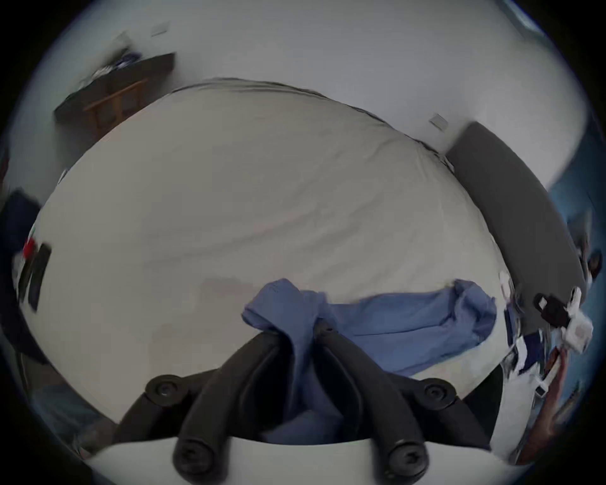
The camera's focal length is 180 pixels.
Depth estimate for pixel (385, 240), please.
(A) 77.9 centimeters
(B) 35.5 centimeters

B

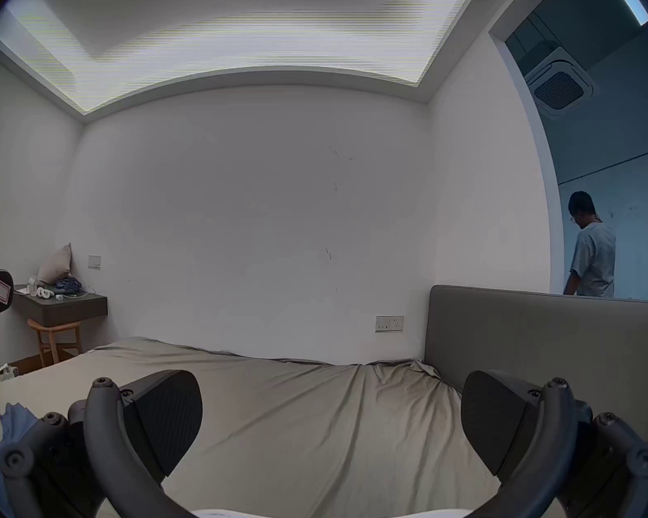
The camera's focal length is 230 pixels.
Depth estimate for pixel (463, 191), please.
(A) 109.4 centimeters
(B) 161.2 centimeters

A

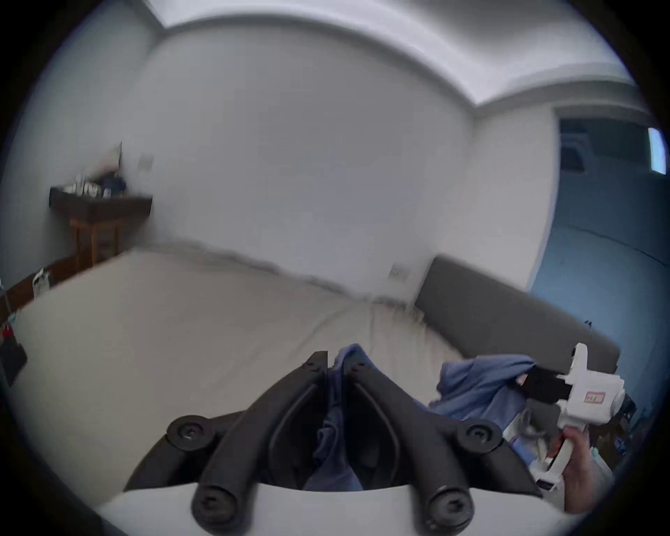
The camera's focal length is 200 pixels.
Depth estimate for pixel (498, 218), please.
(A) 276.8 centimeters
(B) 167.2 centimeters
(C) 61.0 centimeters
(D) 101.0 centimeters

D

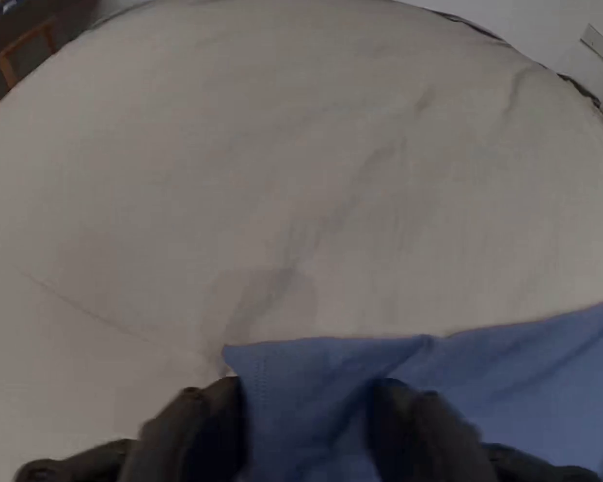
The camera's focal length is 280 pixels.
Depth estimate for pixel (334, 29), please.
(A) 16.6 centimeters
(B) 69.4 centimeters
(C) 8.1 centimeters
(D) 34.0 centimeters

D

